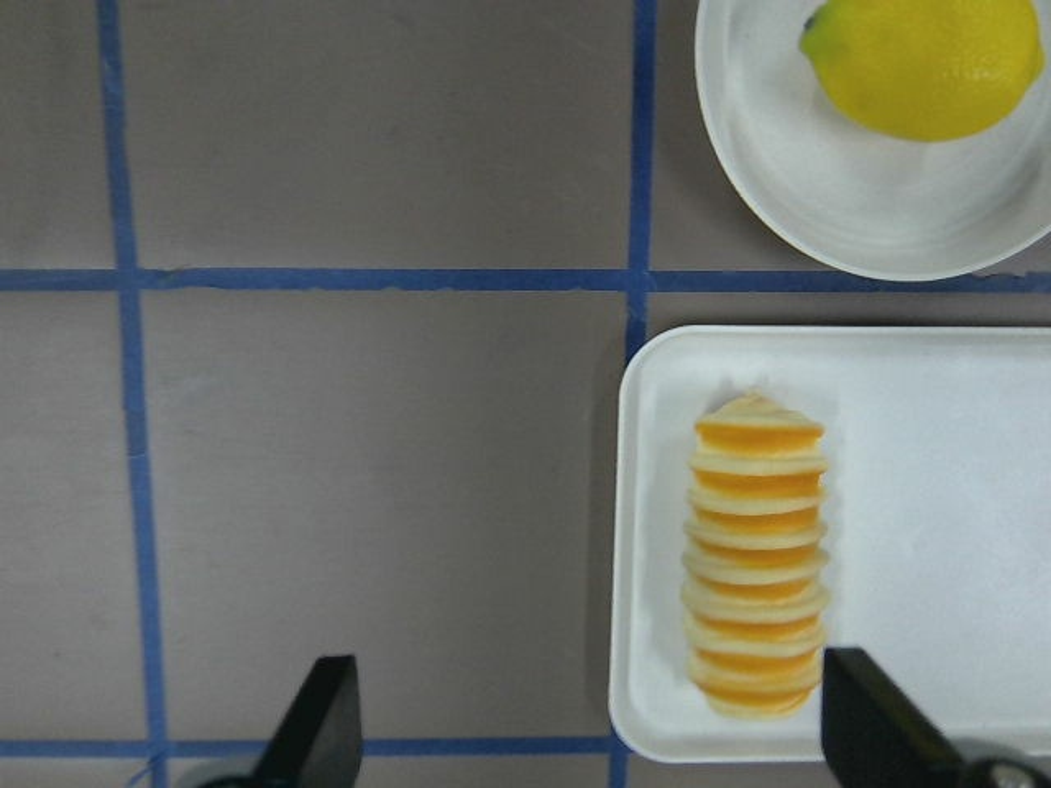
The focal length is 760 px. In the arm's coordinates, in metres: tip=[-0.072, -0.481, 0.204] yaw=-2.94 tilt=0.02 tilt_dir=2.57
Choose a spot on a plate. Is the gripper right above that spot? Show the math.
Plate: at (936, 414)
Going straight down, the gripper lands at: (548, 464)
Error right in the picture ≈ 0.192 m
Error up in the picture ≈ 0.021 m
Picture right, in the arm's axes = (cos(yaw), sin(yaw)) = (cos(-2.94), sin(-2.94)) = (-0.980, -0.200)
Picture up, in the arm's axes = (-sin(yaw), cos(yaw)) = (0.200, -0.980)
Move = error right * picture right + error up * picture up = 0.192 * (-0.980, -0.200) + 0.021 * (0.200, -0.980) = (-0.184, -0.059) m
New position = tip + move = (-0.072, -0.481) + (-0.184, -0.059) = (-0.256, -0.540) m
Distance to move = sqrt((-0.184)^2 + (-0.059)^2) = 0.193 m
Lined up (within 0.02 m)? 0.193 >= 0.02, so no
